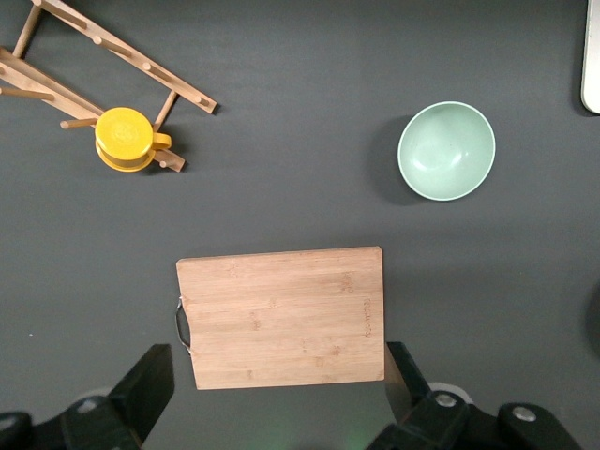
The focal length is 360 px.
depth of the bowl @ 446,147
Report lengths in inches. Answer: Approx. 21.3 in.
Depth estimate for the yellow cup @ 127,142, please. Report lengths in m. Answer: Approx. 0.453 m.
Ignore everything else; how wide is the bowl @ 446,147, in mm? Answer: Approx. 130 mm.
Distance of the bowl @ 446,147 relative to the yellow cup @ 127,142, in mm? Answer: Approx. 443 mm.
